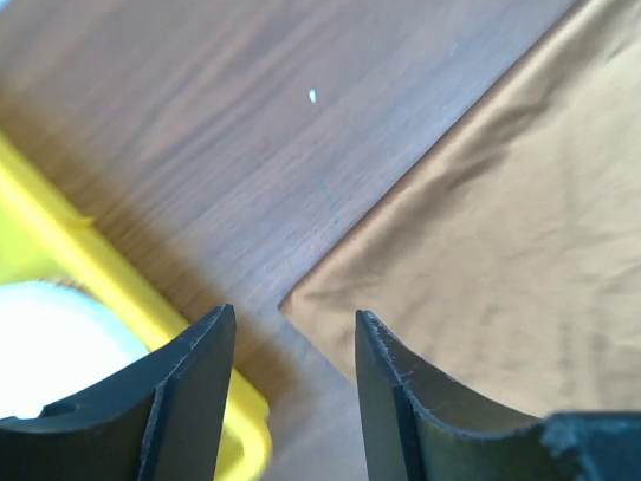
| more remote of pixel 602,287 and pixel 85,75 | Pixel 85,75. |
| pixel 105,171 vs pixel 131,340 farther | Pixel 105,171. |
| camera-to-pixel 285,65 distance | 29.0 cm. |
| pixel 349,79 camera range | 28.4 cm. |
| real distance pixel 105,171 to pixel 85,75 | 6.9 cm. |
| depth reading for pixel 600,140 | 26.0 cm. |
